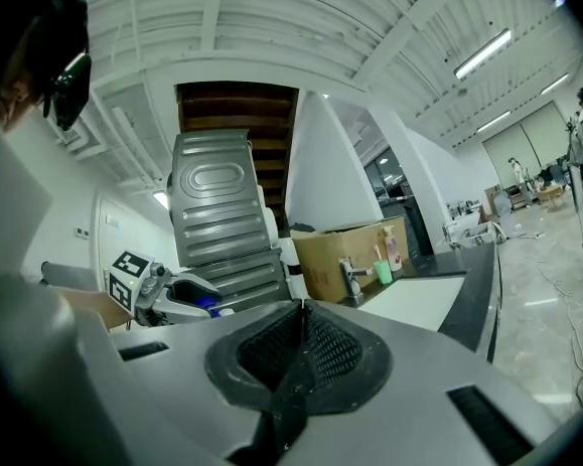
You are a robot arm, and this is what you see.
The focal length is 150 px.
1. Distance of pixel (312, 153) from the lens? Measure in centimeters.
Pixel (312, 153) sits about 160 centimeters away.
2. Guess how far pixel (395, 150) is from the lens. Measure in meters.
Roughly 1.45 meters.
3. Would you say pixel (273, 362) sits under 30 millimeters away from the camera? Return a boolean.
false
